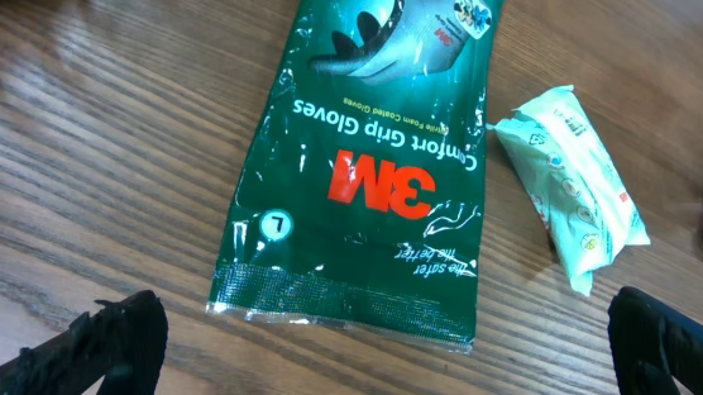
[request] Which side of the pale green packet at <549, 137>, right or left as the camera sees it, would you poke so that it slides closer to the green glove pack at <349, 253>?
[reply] right
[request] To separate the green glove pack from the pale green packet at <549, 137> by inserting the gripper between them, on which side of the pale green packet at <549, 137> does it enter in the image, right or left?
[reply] left
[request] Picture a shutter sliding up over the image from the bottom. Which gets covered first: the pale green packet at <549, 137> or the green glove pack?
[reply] the green glove pack
